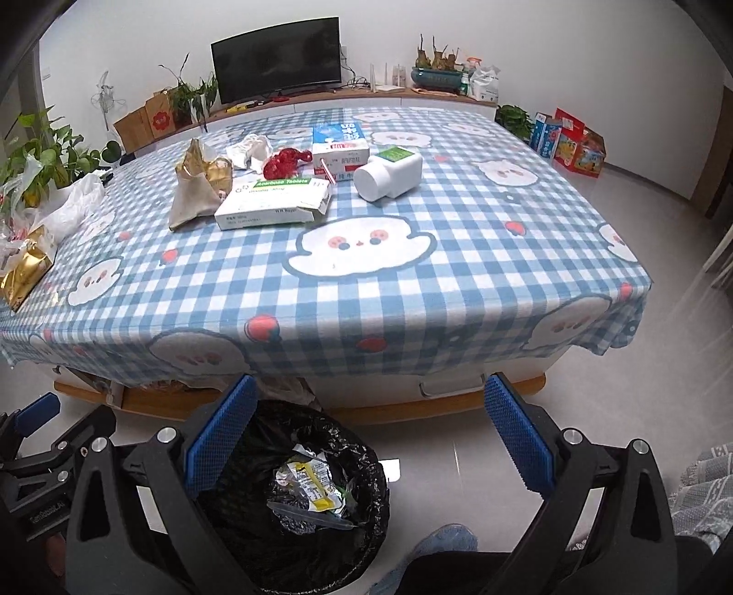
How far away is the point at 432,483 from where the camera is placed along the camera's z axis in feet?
1.597

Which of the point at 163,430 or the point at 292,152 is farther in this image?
the point at 292,152

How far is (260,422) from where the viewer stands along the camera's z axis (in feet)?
1.166

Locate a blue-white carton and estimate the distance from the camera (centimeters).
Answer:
(339, 146), 28.3 centimeters

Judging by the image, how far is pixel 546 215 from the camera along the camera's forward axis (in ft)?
0.908

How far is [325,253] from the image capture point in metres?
0.230

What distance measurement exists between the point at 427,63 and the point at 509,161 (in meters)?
1.376

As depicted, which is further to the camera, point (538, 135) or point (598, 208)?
point (538, 135)

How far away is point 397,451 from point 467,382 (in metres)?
0.263

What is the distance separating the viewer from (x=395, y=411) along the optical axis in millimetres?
434

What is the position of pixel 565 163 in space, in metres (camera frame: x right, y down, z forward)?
(1.392, -0.984, 1.536)

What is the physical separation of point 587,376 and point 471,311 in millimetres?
712

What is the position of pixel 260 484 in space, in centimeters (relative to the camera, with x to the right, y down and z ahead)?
(-22.3, 36.9, 43.6)

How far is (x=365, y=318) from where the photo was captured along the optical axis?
19.2cm

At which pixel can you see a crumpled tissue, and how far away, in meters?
(249, 149), 0.333 meters

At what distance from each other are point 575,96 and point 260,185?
7.925 feet

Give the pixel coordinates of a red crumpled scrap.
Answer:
[284, 163]

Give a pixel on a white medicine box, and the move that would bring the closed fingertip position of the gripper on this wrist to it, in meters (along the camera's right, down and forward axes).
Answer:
(274, 201), offset (-0.094, -0.127, 0.114)

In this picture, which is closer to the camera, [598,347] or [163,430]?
[163,430]

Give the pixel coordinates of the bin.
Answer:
(274, 558)

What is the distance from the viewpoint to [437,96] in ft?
4.023

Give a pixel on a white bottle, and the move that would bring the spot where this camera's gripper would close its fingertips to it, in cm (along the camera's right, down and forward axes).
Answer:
(390,176), offset (1.5, -15.5, 12.8)

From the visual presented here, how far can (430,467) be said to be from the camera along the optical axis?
1.670 feet
